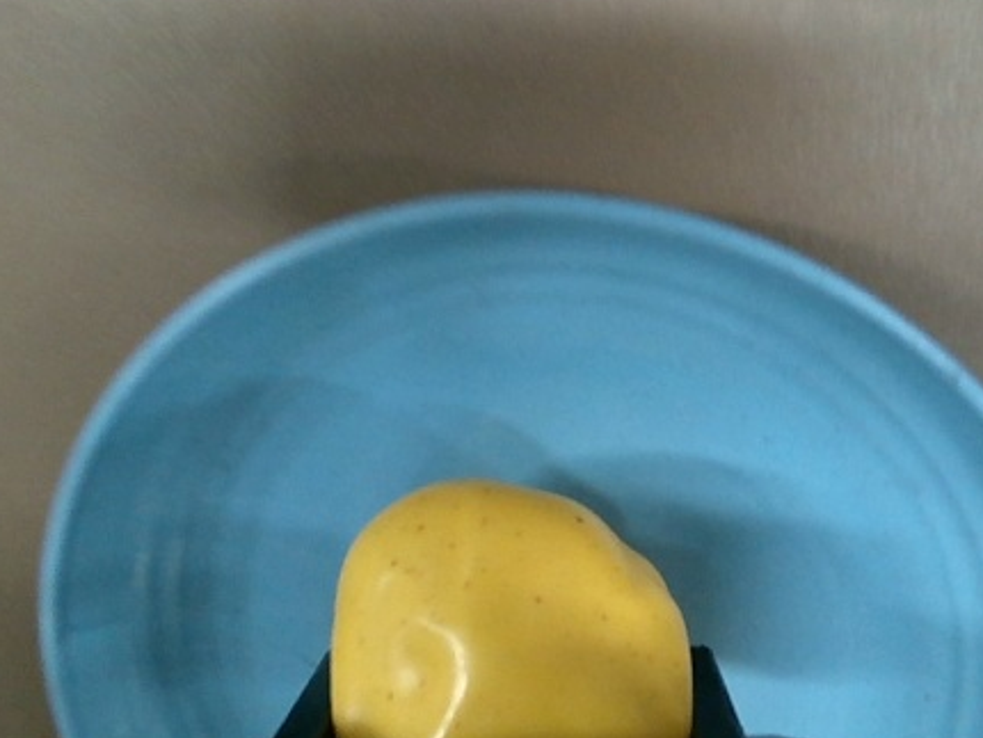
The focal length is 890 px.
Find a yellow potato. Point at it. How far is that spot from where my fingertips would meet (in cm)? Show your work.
Where the fingertips would meet: at (521, 693), depth ≈ 16.4 cm
Yellow potato: at (510, 652), depth ≈ 12.9 cm
Forward = object depth - fingertip depth = 12.9 - 16.4 = -3.5 cm
Right of the fingertips ≈ 0.1 cm
Down from the fingertips ≈ -1.9 cm
Straight-line distance = √(forward² + right² + down²) = √((-3.5)² + 0.1² + (-1.9)²) = 4.0 cm
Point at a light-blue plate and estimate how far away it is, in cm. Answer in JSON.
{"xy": [856, 528], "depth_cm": 16.7}
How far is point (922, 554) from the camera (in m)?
0.165
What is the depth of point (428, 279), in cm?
16.2
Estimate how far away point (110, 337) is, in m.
0.183
